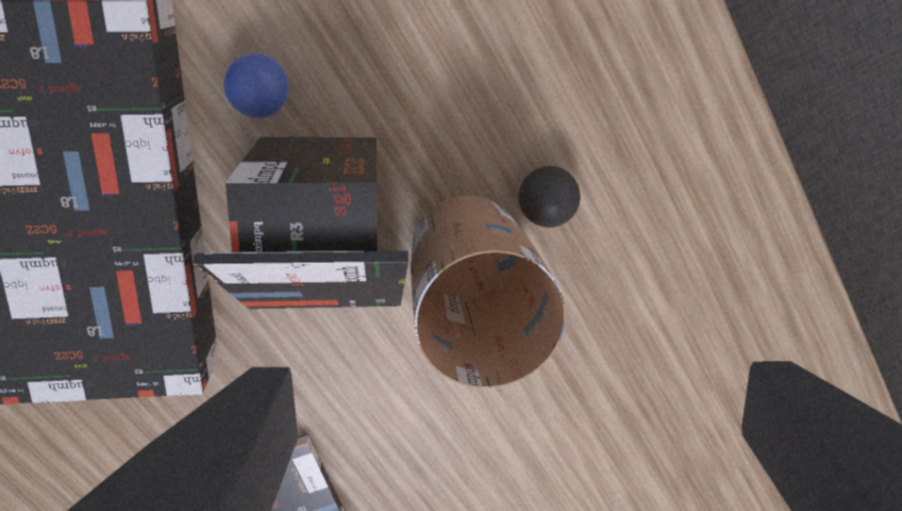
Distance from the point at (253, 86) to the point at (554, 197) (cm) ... 20.3 cm
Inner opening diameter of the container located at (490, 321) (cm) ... 8.5 cm
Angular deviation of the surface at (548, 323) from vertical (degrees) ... 0°
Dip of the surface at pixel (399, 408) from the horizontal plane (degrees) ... 0°
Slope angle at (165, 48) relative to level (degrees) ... 90°
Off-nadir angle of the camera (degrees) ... 22°
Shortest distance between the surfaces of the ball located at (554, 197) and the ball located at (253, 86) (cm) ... 16.5 cm
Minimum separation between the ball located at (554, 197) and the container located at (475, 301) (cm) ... 0.7 cm
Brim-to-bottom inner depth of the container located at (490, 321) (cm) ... 12.1 cm
